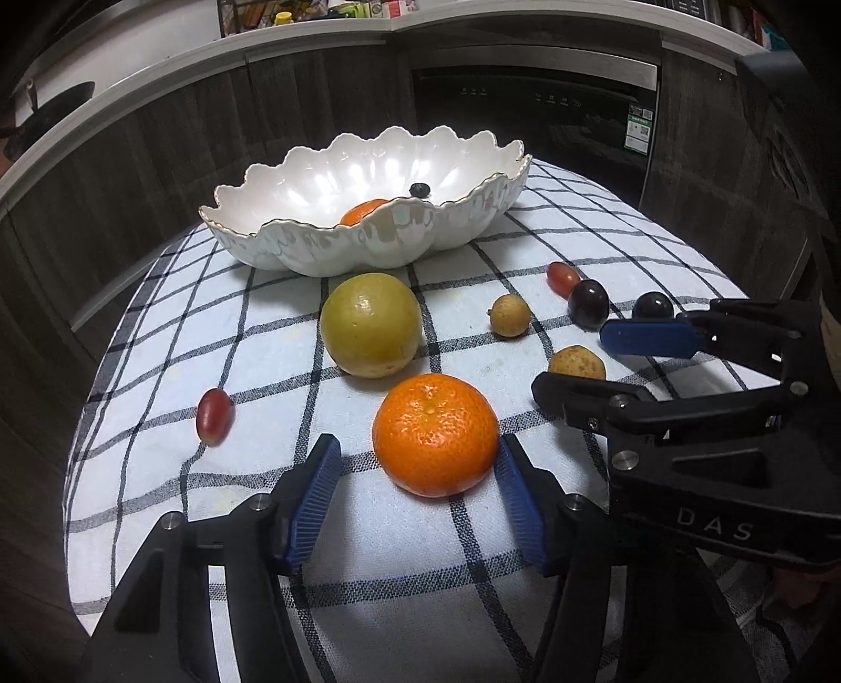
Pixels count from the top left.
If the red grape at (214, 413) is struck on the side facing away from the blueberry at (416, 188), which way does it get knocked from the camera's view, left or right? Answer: Right
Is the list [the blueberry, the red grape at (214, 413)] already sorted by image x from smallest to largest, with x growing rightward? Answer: No
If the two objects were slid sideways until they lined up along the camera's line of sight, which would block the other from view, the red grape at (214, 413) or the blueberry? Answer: The red grape
